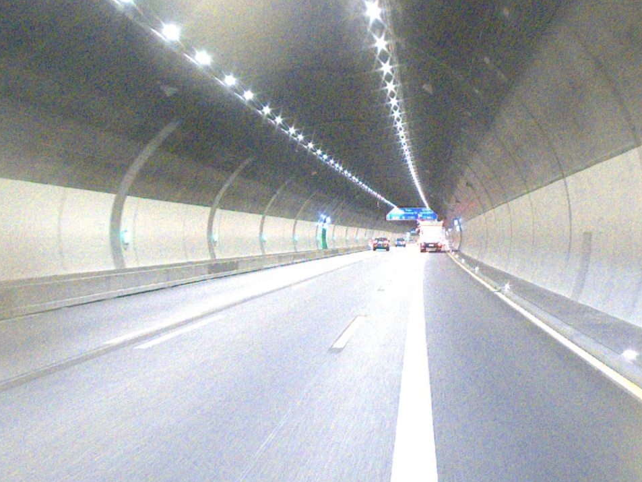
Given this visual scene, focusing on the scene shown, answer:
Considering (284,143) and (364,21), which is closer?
(364,21)

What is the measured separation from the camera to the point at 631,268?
19875 millimetres

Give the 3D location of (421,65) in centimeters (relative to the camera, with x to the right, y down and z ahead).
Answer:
(342, -572, 3711)

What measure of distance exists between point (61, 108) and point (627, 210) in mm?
20072

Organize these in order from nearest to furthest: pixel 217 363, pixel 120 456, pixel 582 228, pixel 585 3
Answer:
pixel 120 456 < pixel 217 363 < pixel 585 3 < pixel 582 228

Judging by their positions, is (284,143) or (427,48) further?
(284,143)

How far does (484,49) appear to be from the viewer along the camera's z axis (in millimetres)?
27172

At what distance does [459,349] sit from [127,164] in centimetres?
3186

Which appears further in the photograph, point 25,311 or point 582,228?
point 582,228

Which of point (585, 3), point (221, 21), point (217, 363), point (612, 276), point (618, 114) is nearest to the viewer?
point (217, 363)

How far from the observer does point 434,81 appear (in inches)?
1513

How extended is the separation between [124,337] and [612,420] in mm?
9079

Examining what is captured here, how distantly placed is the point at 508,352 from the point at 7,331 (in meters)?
7.94

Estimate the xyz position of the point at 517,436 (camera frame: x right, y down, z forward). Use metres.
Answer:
(1.54, 1.46, 8.43)

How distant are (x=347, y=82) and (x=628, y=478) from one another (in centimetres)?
4298

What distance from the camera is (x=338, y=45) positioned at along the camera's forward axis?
3936 centimetres

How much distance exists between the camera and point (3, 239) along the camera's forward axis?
1361 inches

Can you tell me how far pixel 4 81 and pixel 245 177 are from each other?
40.0 m

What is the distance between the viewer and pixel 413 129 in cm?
6119

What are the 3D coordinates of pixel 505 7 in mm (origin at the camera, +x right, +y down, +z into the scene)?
(3728, -4509, 21733)

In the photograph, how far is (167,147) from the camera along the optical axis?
159 ft

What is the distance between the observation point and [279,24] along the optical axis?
36.3m

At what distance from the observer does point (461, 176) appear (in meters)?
69.6
